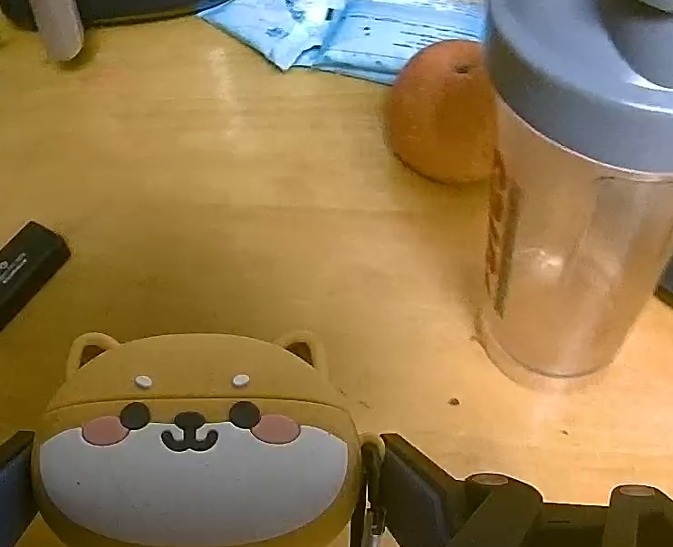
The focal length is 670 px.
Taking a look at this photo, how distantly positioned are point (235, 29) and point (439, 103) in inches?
8.20

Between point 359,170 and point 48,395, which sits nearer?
point 48,395

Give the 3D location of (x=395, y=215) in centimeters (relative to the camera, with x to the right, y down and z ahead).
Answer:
(3.3, -3.2, 37.2)

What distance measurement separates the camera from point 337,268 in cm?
35.3

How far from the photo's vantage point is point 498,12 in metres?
0.187

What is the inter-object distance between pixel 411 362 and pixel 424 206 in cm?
9.7

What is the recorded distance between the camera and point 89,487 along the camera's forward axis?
0.105 metres

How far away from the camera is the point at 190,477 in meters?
0.109

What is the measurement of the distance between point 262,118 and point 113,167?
101 mm

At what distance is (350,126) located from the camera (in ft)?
1.369

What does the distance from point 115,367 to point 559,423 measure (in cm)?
22.8

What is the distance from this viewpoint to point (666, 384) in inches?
11.71

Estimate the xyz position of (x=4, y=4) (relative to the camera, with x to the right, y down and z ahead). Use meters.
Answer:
(-0.282, -0.240, 0.511)

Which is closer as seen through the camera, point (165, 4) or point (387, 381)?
point (387, 381)

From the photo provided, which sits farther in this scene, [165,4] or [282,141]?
[165,4]

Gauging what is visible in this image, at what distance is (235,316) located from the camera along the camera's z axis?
0.339 m

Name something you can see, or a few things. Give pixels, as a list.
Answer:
- clear shaker bottle (593,160)

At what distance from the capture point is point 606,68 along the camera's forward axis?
0.163 m
